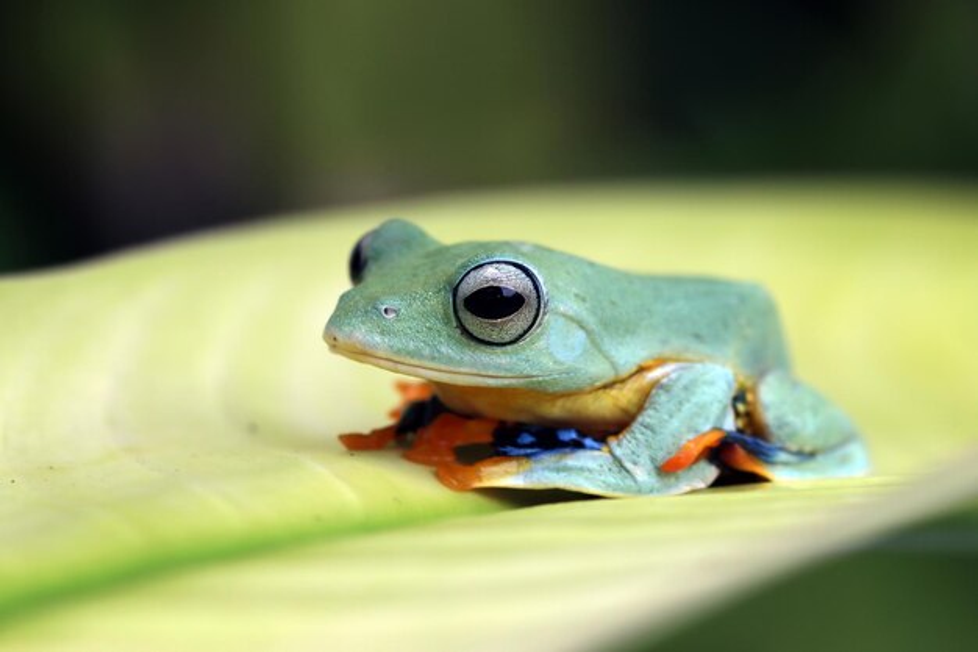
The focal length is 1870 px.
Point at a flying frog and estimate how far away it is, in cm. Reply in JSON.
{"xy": [581, 371], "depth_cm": 20.1}
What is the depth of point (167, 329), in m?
0.220
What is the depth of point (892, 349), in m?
0.244
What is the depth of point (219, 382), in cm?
21.4
